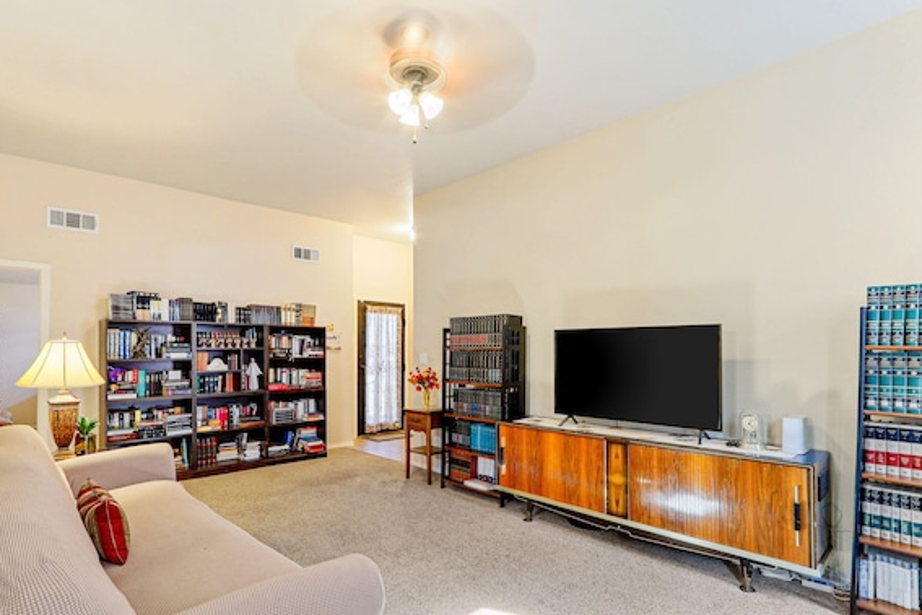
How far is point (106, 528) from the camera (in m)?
1.954
